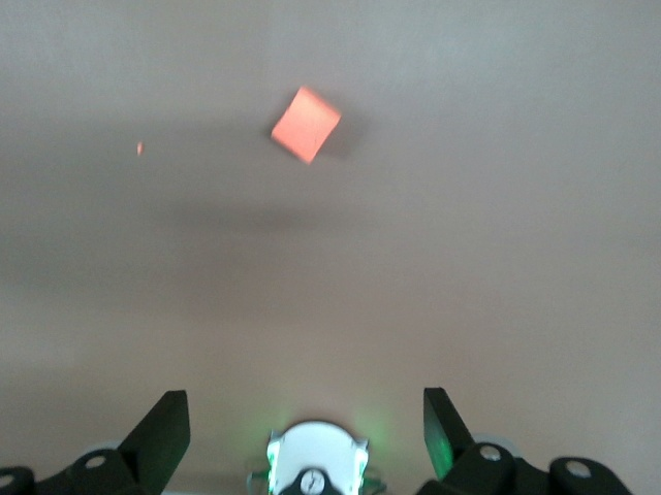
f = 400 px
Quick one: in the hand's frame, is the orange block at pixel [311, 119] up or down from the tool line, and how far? Move the gripper 0.177 metres up.
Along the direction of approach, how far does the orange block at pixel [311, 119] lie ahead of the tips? 0.333 metres from the fingertips.
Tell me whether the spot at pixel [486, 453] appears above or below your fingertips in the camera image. The spot at pixel [486, 453] appears below the fingertips in the camera image.
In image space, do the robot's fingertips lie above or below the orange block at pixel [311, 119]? The robot's fingertips appear below the orange block at pixel [311, 119] in the picture.
